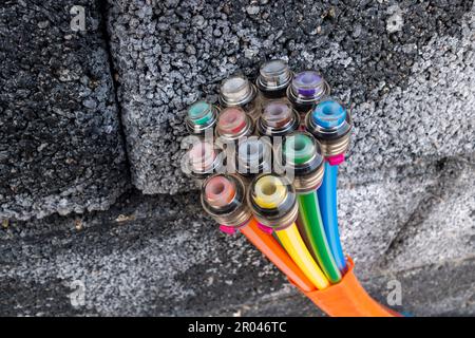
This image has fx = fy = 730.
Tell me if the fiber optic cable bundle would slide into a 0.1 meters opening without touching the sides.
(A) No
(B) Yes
(B)
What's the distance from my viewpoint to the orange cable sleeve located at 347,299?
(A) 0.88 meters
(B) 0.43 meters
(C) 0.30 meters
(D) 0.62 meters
(C)
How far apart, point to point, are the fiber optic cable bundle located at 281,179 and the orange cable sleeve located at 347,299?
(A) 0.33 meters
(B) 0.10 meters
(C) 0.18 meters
(B)
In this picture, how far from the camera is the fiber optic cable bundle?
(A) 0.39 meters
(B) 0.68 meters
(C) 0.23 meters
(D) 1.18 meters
(C)
